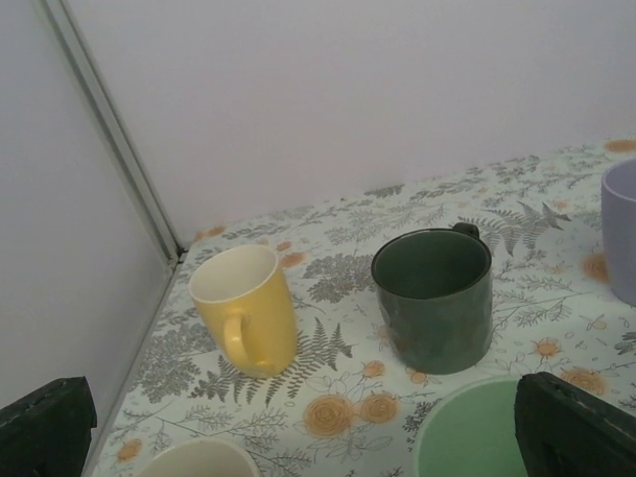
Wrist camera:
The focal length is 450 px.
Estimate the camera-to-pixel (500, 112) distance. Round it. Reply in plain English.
I'd estimate 62 cm.

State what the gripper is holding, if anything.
The gripper isn't holding anything.

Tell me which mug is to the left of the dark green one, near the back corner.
The yellow mug is to the left of the dark green one.

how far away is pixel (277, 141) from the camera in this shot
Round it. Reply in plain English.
63 cm.

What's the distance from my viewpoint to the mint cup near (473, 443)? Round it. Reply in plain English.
The depth is 22 cm.

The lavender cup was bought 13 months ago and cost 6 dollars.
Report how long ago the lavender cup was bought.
13 months ago

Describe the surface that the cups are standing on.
A white surface with a floral and fern print

